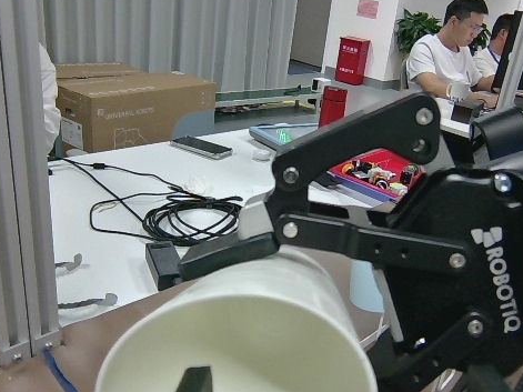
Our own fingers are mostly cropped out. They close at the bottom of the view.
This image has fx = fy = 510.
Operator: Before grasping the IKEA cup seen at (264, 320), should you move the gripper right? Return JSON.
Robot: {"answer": false}
